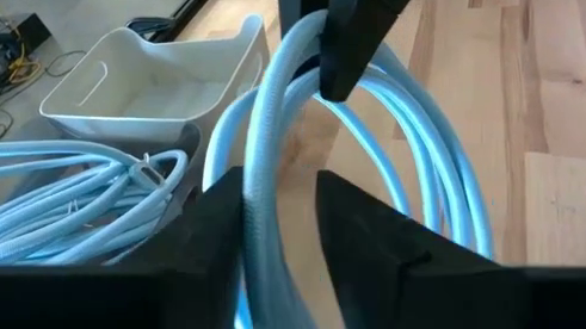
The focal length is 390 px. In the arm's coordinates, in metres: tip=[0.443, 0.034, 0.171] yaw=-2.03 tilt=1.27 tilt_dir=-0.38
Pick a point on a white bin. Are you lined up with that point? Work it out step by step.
White bin: at (143, 88)
Where the gripper would land if it went straight down: (282, 185)
Error right in the image ≈ -0.174 m
Error up in the image ≈ 0.317 m
Image right, in the arm's axes = (cos(yaw), sin(yaw)) = (cos(-2.03), sin(-2.03)) = (-0.443, -0.896)
Image up, in the arm's axes = (-sin(yaw), cos(yaw)) = (0.896, -0.443)
Move = error right * image right + error up * image up = -0.174 * (-0.443, -0.896) + 0.317 * (0.896, -0.443) = (0.361, 0.015) m
Target = tip + move = (0.443, 0.034) + (0.361, 0.015) = (0.804, 0.049) m
Distance to move = sqrt(0.361^2 + 0.015^2) = 0.361 m
Lined up (within 0.02 m)? 0.361 >= 0.02, so no
